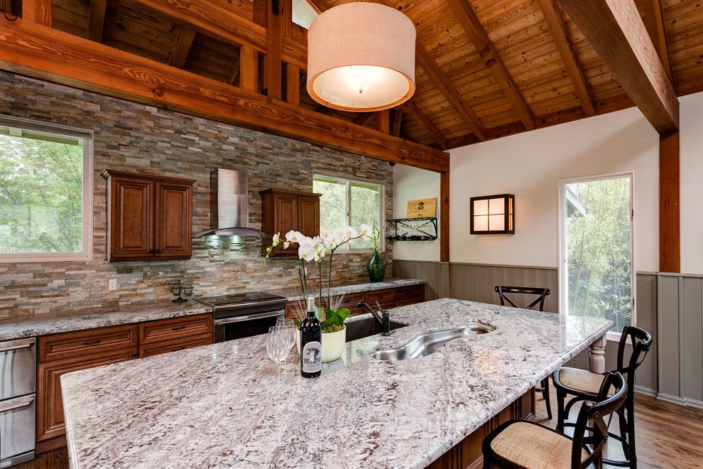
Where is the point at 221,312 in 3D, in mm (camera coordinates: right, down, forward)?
(-1206, 723, 3244)

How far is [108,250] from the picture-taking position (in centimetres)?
314

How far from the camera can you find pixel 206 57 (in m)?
3.74

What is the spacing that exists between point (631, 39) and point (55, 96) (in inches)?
165

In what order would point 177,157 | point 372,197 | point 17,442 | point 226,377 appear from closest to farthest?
point 226,377 < point 17,442 < point 177,157 < point 372,197

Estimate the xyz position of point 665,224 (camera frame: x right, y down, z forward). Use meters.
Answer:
(2.96, -0.10, 3.30)

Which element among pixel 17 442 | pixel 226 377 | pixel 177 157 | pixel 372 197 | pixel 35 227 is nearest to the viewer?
pixel 226 377

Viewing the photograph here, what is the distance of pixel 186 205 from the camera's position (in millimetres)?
3445

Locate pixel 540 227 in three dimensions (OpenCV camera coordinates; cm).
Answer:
(226, -8, 417)

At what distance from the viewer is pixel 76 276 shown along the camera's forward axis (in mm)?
3107

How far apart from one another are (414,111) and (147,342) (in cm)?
413

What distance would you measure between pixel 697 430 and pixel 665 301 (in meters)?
1.09

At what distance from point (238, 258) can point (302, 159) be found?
1611mm

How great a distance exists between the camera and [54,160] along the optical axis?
3107 millimetres

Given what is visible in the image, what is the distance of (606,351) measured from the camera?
3639 millimetres

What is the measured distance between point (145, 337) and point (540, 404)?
11.3ft

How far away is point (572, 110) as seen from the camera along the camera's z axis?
3938 mm

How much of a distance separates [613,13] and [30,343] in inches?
152

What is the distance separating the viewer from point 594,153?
148 inches

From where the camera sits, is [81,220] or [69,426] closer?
[69,426]

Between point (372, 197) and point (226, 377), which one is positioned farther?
point (372, 197)

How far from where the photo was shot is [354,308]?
439 cm

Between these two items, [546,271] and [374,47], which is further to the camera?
[546,271]
